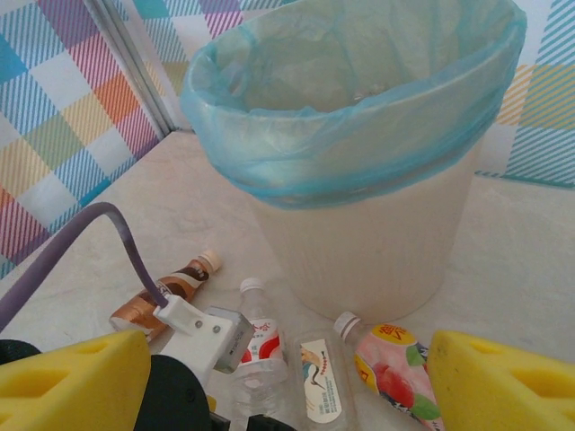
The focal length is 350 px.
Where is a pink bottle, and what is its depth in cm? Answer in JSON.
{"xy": [390, 356], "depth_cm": 33.3}
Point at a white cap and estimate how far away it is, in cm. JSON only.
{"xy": [348, 319], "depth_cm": 38.5}
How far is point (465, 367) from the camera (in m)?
0.07
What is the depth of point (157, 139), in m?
0.94
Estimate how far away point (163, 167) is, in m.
0.78
